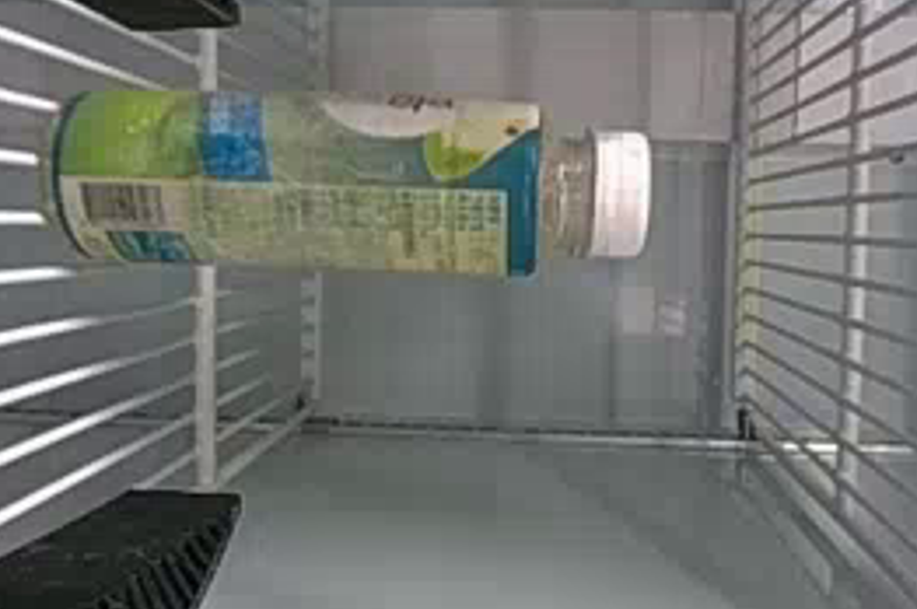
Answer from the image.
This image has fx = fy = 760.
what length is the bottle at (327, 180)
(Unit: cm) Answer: 18
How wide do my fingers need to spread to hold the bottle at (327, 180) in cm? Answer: 5
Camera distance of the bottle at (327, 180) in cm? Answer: 22
